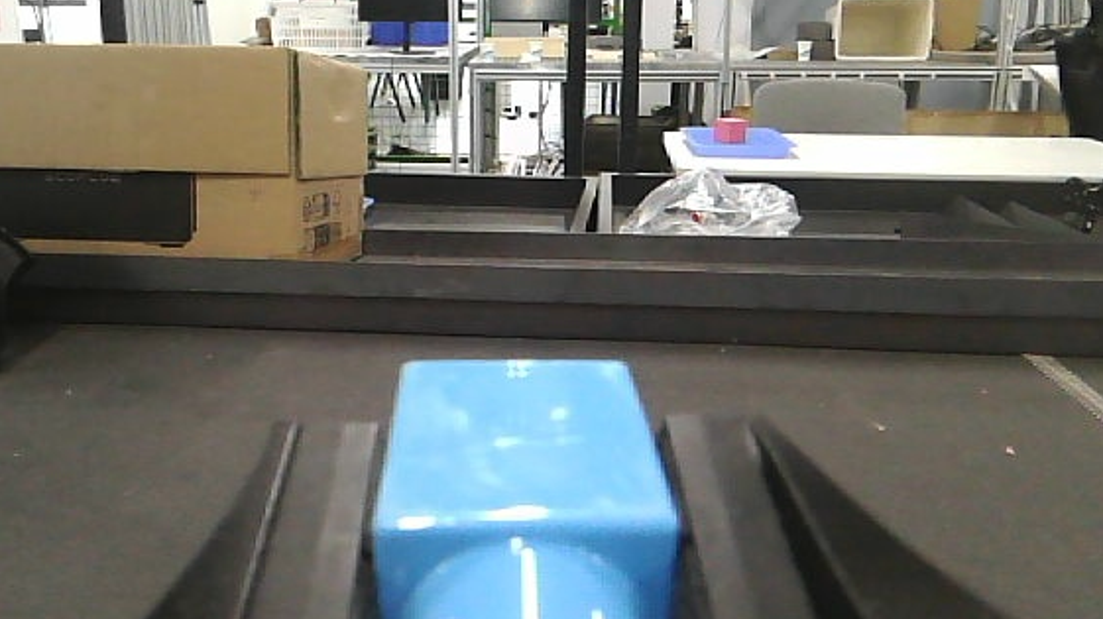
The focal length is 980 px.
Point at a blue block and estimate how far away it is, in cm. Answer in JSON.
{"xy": [527, 521], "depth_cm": 8.8}
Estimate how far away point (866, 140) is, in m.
2.302
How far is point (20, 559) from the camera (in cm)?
61.6
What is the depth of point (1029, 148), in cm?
217.1
